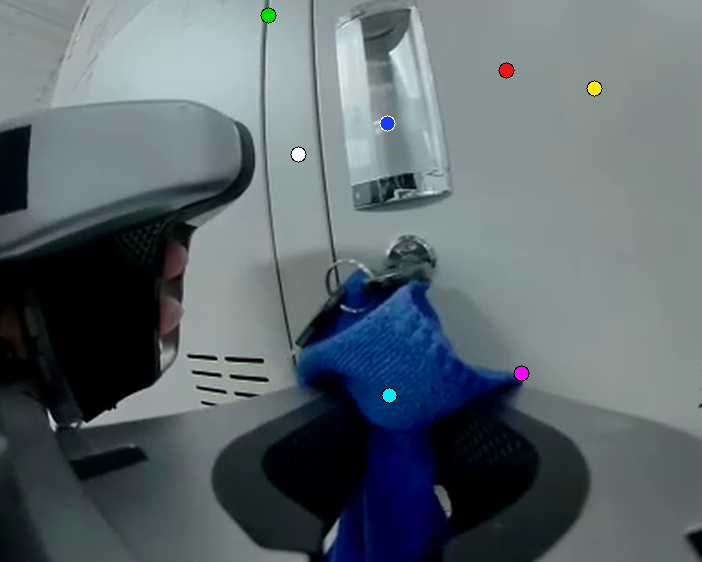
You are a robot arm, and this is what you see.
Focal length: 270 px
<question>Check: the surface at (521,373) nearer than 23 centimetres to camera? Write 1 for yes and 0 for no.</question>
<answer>1</answer>
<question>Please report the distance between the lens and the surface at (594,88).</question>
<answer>~6.6 centimetres.</answer>
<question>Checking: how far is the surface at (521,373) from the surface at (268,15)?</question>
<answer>~23.5 centimetres.</answer>
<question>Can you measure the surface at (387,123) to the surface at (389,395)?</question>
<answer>~10.3 centimetres.</answer>
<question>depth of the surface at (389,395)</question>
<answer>~6.4 centimetres.</answer>
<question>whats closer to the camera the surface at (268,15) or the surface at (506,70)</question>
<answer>The surface at (506,70).</answer>
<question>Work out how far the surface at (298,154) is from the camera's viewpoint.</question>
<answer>~12.0 centimetres.</answer>
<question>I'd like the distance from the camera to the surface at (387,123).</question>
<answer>~10.2 centimetres.</answer>
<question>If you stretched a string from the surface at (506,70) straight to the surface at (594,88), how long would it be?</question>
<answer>~4.0 centimetres.</answer>
